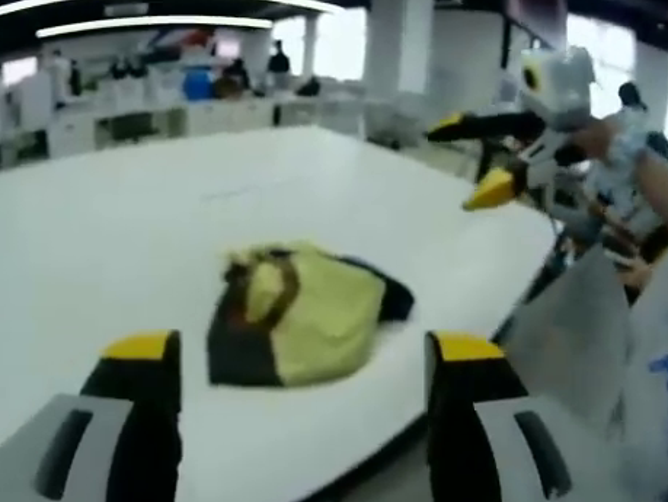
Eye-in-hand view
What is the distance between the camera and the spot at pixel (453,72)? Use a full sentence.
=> The camera sees the spot at pixel (453,72) at a depth of 4.28 m.
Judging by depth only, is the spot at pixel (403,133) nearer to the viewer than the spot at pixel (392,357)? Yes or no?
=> No.
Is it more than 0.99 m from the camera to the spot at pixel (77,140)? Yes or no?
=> Yes.
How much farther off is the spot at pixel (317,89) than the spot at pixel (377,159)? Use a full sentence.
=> The camera's distance to the spot at pixel (317,89) is greater than its distance to the spot at pixel (377,159) by 2.03 m.
